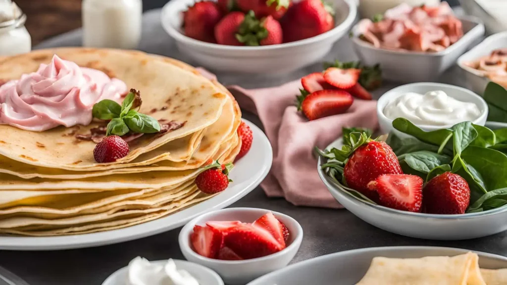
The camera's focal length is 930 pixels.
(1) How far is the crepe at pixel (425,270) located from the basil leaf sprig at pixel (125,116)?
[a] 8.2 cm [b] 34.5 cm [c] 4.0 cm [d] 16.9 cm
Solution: b
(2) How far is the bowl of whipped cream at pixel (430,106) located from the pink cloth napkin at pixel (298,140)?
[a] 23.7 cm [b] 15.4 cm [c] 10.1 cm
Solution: b
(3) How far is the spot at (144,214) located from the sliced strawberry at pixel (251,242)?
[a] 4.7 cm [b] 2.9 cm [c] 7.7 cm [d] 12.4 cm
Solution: d
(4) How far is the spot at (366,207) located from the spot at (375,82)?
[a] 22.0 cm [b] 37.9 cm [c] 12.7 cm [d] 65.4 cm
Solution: b
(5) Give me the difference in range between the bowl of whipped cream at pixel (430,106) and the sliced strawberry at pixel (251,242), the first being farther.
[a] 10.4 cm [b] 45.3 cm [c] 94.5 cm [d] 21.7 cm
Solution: d
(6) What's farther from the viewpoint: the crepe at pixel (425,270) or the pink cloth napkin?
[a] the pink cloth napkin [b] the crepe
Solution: a
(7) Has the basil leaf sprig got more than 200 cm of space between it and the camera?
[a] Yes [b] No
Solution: b
